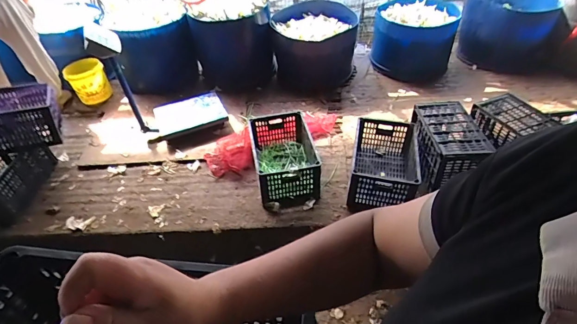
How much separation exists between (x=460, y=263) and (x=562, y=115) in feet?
5.78

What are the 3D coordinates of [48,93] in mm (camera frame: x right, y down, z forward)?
(-1227, -349, 1802)

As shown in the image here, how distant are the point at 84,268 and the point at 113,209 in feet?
5.41

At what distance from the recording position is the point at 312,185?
1.63m

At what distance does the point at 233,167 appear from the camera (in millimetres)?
1811

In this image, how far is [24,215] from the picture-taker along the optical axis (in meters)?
1.68

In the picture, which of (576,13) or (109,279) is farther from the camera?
(576,13)

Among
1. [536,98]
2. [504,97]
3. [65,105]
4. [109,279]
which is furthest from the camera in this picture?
[65,105]

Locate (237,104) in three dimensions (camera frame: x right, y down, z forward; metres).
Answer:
(-0.325, -0.367, 2.262)

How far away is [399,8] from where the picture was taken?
199.9 cm

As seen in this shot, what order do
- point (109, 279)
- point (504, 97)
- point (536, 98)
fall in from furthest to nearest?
point (536, 98)
point (504, 97)
point (109, 279)

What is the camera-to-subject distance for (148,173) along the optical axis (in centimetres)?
189.1

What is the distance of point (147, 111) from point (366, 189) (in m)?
1.40

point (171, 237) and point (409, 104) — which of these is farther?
point (409, 104)

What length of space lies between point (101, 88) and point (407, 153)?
1.95 meters

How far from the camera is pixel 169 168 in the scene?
6.301ft

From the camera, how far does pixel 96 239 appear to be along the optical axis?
1562 millimetres

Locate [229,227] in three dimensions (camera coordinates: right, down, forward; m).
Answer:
(-0.268, 0.300, 1.601)

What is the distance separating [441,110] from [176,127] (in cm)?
145.2

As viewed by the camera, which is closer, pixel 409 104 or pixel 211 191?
pixel 211 191

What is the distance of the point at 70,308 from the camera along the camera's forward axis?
237 millimetres

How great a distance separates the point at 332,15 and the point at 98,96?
1.61 metres

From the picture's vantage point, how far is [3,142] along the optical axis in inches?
66.54
